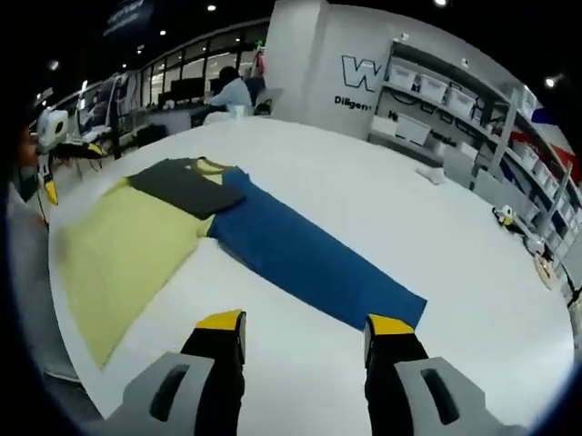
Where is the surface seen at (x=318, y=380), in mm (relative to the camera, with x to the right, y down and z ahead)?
(15, 138, 133)

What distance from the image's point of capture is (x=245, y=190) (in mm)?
344

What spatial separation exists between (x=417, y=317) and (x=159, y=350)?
291 millimetres

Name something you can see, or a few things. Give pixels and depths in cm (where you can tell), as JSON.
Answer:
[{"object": "yellow-green sheet", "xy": [127, 250]}, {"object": "person", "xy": [232, 91], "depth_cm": 160.7}]

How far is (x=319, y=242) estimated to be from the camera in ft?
0.876

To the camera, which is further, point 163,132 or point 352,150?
point 163,132

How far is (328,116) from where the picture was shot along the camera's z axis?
2.273 metres

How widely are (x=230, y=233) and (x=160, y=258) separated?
0.106m

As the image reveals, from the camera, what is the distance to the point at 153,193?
0.296 metres

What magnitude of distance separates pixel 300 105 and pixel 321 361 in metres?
2.627

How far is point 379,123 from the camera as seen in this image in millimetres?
1633

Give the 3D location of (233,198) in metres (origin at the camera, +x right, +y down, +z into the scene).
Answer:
(-0.117, -0.049, 0.312)

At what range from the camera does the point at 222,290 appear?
0.191 meters

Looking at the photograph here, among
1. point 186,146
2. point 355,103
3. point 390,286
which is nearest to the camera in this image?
point 390,286

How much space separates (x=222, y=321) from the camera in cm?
8.6

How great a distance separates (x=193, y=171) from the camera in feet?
1.254

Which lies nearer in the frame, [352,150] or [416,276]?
[416,276]

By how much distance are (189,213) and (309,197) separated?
218 millimetres
